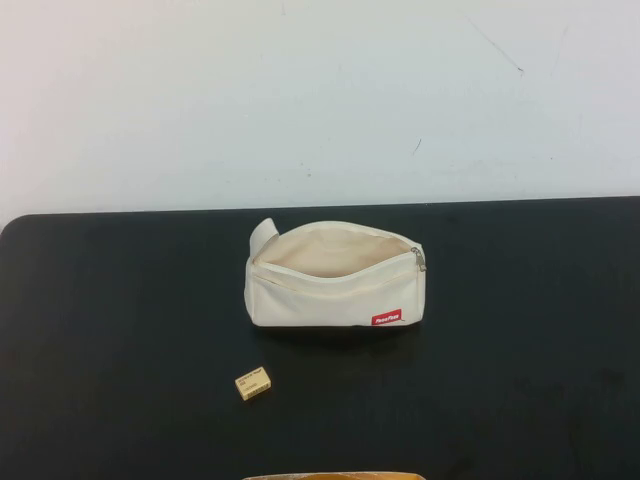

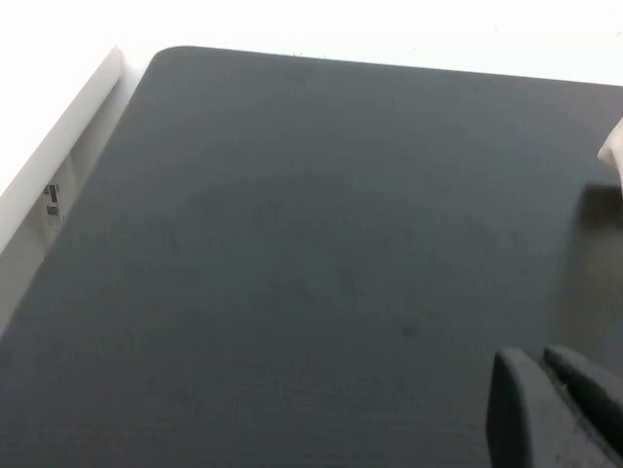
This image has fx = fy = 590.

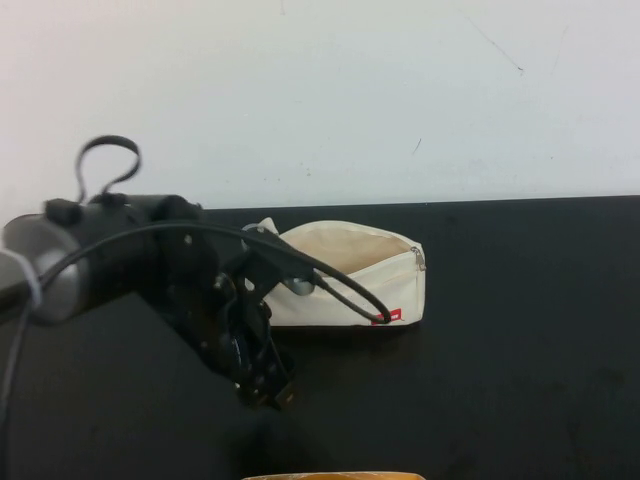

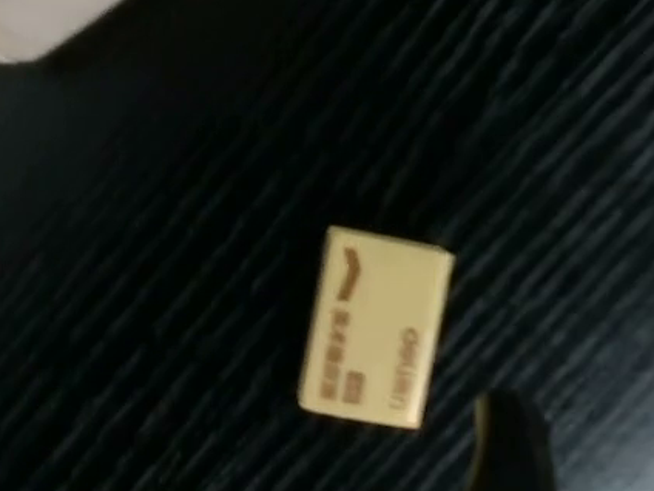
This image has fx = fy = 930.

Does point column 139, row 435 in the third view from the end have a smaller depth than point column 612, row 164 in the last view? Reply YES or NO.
NO
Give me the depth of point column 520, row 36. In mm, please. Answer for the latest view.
180 millimeters
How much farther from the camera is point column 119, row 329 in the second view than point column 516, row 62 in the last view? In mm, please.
124 millimeters
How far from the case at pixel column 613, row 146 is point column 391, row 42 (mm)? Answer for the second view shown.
236 millimeters
